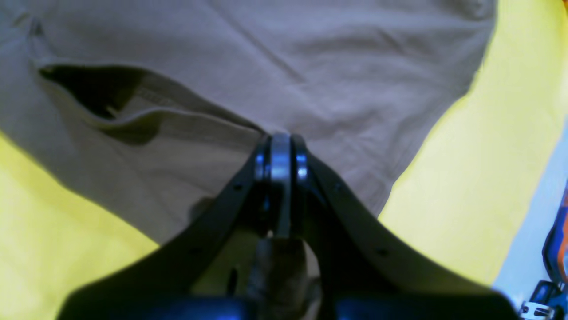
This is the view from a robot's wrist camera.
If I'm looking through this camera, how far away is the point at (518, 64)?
Approx. 0.267 metres.
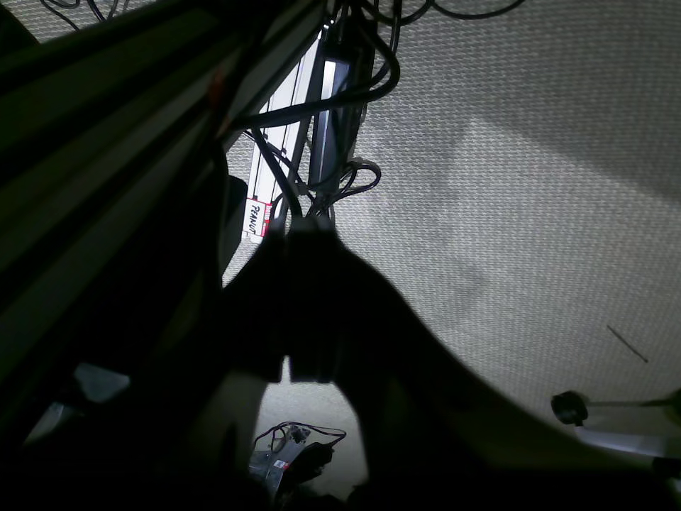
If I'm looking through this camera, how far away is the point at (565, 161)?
Approx. 0.576 metres.
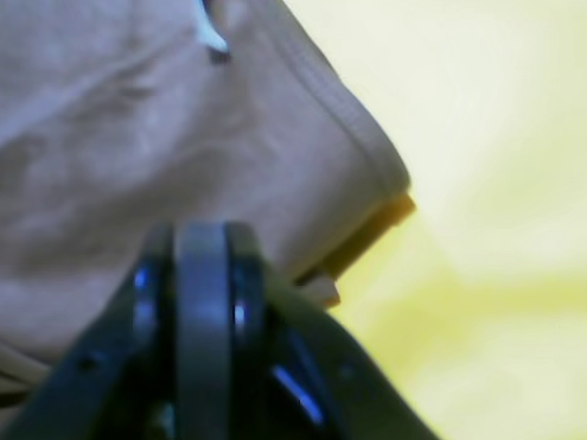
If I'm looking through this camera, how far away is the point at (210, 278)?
Approx. 0.093 metres.
